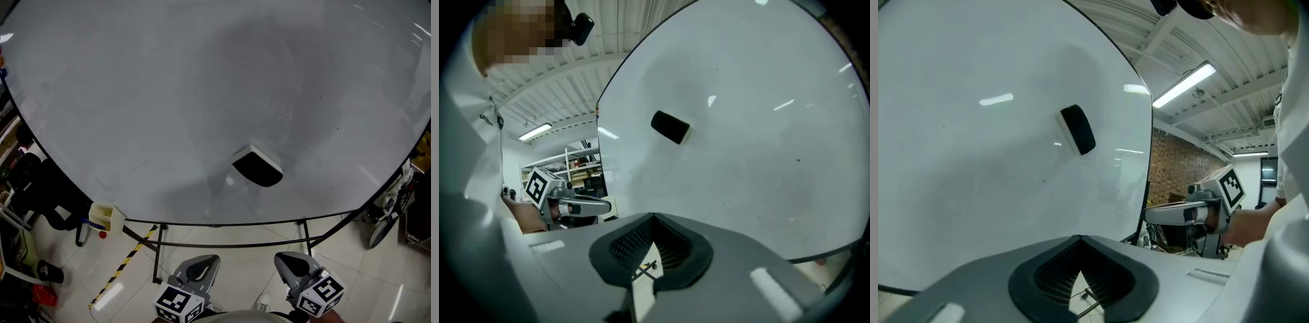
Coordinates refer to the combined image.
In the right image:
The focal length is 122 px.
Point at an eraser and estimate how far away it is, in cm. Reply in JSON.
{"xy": [1077, 129], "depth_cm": 26.5}
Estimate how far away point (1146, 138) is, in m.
0.627
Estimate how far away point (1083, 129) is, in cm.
27.4
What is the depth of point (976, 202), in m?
0.172
